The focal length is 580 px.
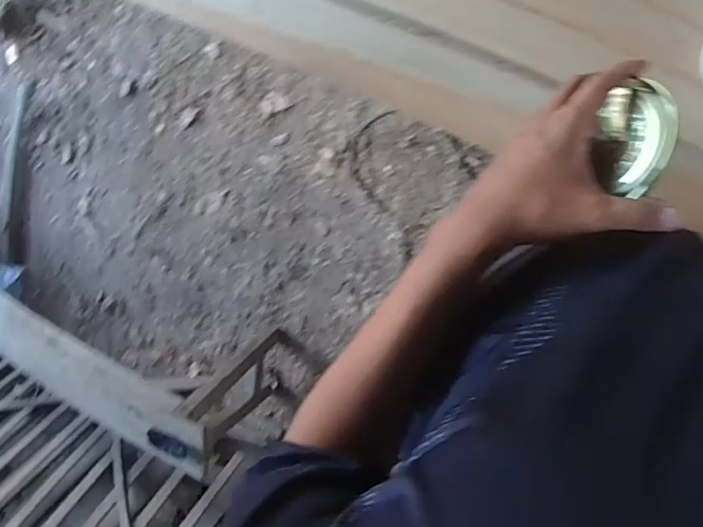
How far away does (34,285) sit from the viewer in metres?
2.274

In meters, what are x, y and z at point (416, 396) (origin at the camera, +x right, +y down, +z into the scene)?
(0.042, 0.090, 0.388)

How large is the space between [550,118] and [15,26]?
7.153 ft

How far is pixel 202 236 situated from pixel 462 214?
1.484 meters

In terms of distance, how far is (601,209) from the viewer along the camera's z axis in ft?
1.151

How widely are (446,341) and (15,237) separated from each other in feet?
7.947

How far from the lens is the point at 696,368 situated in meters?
0.248

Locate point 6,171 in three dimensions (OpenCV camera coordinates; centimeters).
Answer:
(-149.5, -34.3, 212.1)

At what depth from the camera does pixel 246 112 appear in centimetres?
155.8

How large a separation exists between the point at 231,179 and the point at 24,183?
1.122 meters

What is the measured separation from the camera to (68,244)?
207.7cm

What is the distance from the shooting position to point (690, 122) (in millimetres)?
439

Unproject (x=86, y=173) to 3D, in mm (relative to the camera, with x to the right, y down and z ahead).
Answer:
(-986, -299, 1945)

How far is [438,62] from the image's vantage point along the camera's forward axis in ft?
1.709

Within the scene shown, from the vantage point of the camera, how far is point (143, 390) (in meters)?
1.438

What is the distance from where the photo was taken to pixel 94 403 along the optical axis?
4.695 feet
